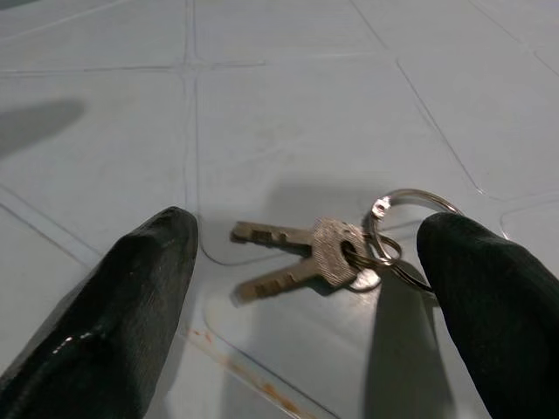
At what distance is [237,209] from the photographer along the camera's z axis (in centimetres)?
12.2

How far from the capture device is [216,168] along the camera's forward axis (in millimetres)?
133

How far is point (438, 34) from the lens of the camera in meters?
0.24

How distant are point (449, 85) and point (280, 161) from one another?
120 mm

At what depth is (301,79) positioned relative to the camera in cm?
18.0

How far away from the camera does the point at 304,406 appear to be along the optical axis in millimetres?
86

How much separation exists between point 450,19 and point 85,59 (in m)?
0.24

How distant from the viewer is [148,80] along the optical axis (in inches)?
6.41

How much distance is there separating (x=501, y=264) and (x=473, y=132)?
0.12 metres

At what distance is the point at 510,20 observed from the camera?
27.3 cm

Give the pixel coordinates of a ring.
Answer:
[376,241]

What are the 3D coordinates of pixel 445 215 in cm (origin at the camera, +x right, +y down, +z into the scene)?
(4.5, 0.3, 9.6)

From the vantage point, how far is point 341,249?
10.9 cm

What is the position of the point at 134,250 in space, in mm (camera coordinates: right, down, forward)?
(-29, 9, 71)

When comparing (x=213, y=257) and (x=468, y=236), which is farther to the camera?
(x=213, y=257)

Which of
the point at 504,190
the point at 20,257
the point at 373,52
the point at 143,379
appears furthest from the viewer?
the point at 373,52

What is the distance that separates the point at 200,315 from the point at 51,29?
0.17m

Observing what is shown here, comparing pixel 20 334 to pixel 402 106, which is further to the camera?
pixel 402 106
